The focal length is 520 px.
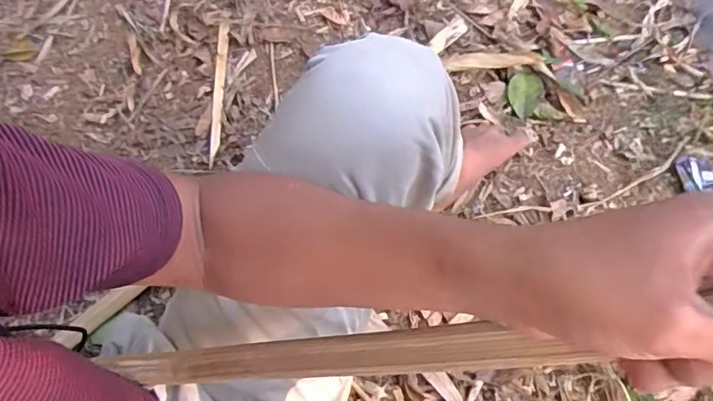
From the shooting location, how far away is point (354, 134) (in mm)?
337

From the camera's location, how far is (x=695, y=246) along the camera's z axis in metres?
0.194

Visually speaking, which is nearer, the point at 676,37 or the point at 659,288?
the point at 659,288

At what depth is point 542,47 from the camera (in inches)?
36.19

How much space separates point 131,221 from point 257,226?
6.8 cm

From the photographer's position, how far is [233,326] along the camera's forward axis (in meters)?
0.409

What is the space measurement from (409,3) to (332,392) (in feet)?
2.380

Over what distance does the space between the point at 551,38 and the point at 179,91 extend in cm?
65.9

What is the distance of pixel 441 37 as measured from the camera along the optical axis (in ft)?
3.011

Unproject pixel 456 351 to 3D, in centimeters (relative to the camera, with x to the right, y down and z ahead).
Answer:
(5.4, 8.1, 27.7)

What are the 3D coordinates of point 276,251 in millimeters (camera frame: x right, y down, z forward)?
(-47, 30, 305)

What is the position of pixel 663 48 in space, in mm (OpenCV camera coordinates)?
(547, -270, 926)

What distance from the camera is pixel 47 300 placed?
256 millimetres

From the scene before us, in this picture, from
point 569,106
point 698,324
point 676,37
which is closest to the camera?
point 698,324

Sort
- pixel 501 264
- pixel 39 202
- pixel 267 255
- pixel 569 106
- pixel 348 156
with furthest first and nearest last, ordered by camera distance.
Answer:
pixel 569 106 → pixel 348 156 → pixel 267 255 → pixel 39 202 → pixel 501 264

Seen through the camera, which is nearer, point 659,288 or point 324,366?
point 659,288

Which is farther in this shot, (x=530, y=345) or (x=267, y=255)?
(x=267, y=255)

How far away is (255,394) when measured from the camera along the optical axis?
42.6 cm

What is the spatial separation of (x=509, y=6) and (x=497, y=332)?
85.5 centimetres

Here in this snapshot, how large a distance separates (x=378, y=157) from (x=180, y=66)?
26.21 inches

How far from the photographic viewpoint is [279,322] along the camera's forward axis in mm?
404

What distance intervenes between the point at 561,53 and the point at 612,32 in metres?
0.117

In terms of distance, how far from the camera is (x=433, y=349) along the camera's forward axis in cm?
28.5
